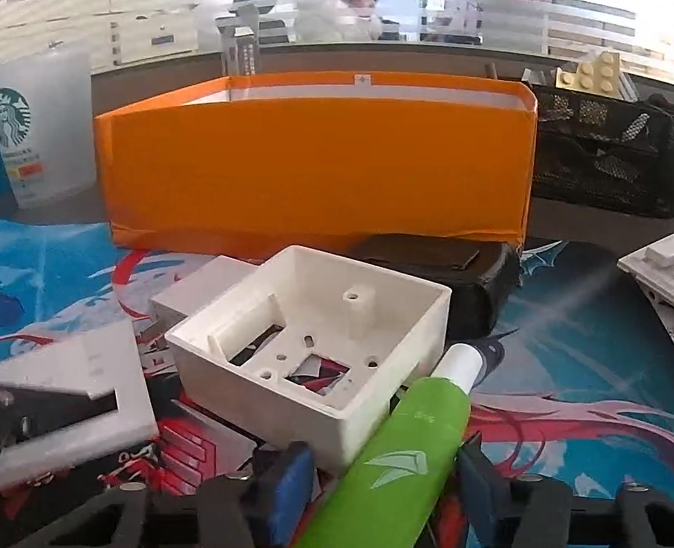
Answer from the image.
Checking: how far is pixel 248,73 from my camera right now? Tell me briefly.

The distance between the lens and pixel 248,73 is 49.5 cm.

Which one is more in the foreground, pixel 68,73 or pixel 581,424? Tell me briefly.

Comparing how far pixel 68,73 and pixel 581,424 are from the camera, the nearer is pixel 581,424.

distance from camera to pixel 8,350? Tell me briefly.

In camera coordinates, pixel 8,350 has a depth of 23.7 cm.

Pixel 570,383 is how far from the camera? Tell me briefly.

From the viewpoint of this photo, pixel 570,383 is 19.3 cm away.

